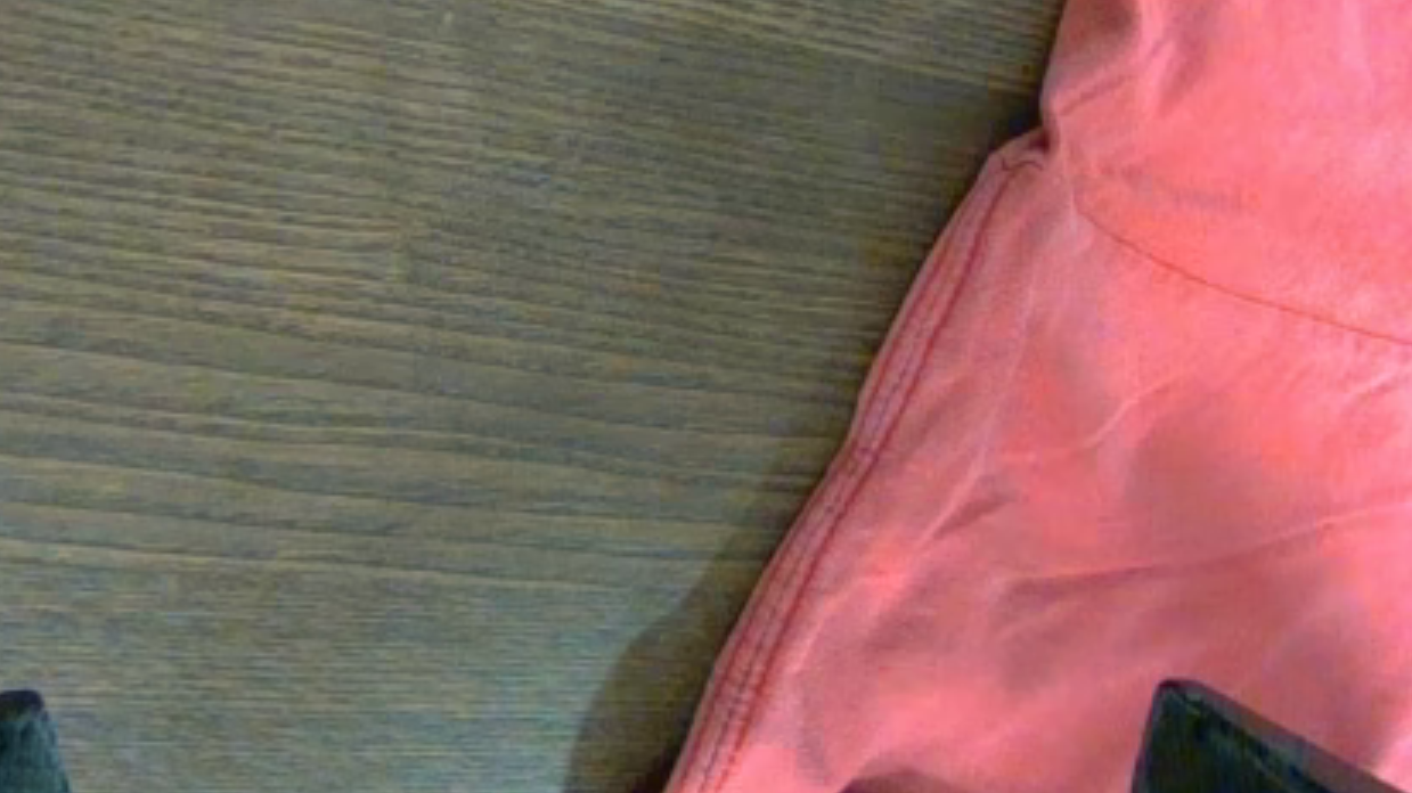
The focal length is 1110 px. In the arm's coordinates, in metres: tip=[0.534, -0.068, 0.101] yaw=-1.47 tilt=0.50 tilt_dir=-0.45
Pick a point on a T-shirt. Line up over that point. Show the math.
T-shirt: pixel (1270, 452)
Where the gripper would land: (436, 522)
Offset right in the image ~ 0.185 m
Offset up in the image ~ 0.007 m
Image right, in the arm's axes = (cos(yaw), sin(yaw)) = (cos(-1.47), sin(-1.47)) = (0.101, -0.995)
Image up, in the arm's axes = (-sin(yaw), cos(yaw)) = (0.995, 0.101)
Move = offset right * image right + offset up * image up = 0.185 * (0.101, -0.995) + 0.007 * (0.995, 0.101) = (0.026, -0.183) m
Goal = tip + move = (0.534, -0.068) + (0.026, -0.183) = (0.560, -0.251) m
Distance to move = sqrt(0.026**2 + (-0.183)**2) = 0.185 m
Already lined up (within 0.02 m)? 0.185 >= 0.02, so no
